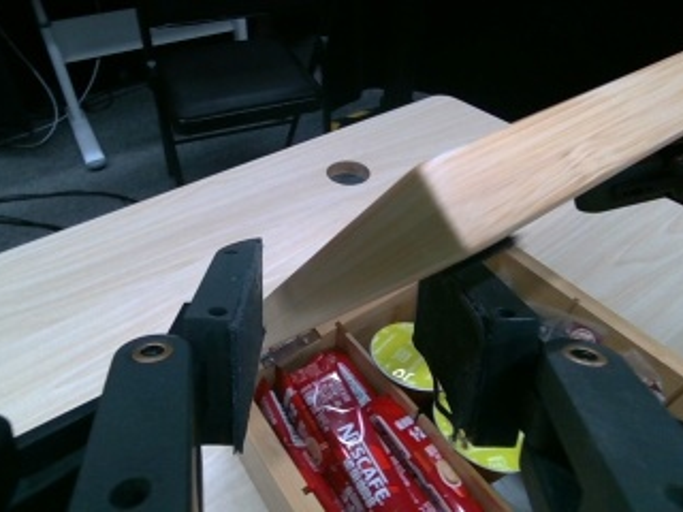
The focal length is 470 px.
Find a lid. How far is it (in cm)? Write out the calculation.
Position in the image: (575, 150)
Opposite edges: (493, 135), (535, 219)
Apparent span = sqrt((535 - 493)^2 + (219 - 135)^2) = 94 px
Actual span: about 1.8 cm
Depth = focal length * actual span / apparent span = 470 * 1.8 / 94 = 9.0 cm
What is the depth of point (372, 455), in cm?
21.6
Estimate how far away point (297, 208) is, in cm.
48.7
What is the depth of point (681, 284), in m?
0.402
